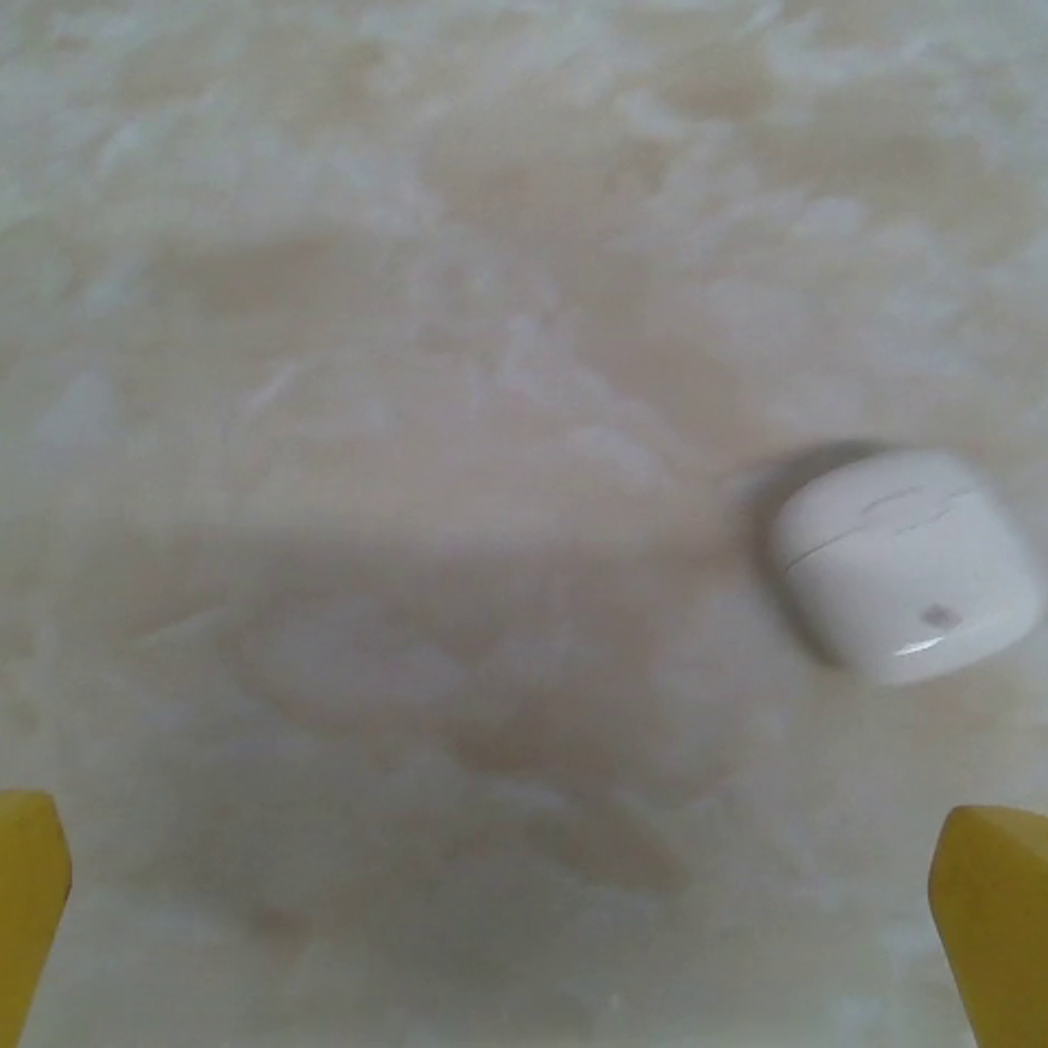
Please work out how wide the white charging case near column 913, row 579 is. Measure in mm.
44 millimeters
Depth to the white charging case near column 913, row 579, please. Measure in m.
0.162 meters
